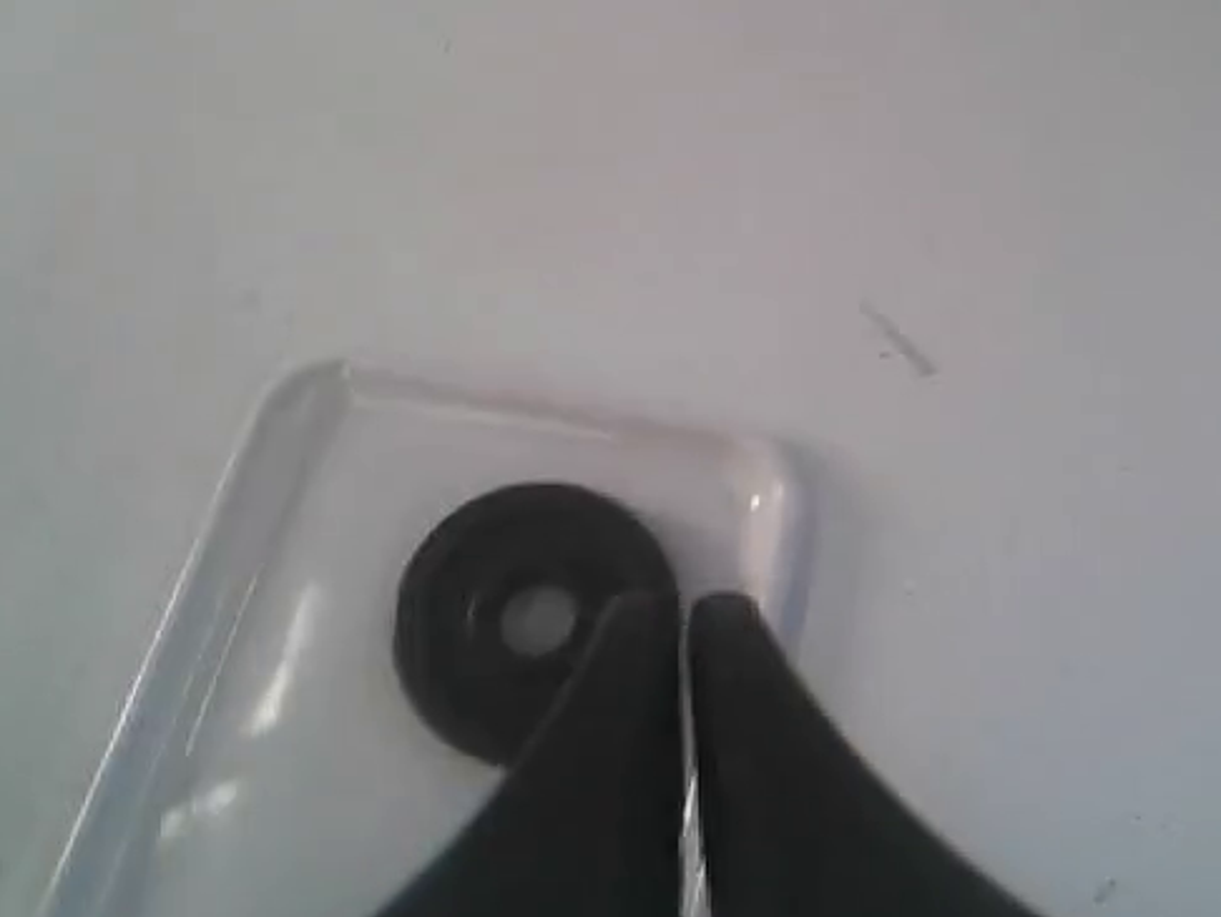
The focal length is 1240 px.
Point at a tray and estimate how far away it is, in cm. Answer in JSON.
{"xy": [232, 825], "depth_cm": 38.4}
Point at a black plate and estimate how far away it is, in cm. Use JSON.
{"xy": [531, 619], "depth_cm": 39.8}
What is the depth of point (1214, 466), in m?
0.411
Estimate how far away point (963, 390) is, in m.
0.433
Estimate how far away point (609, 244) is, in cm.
47.9
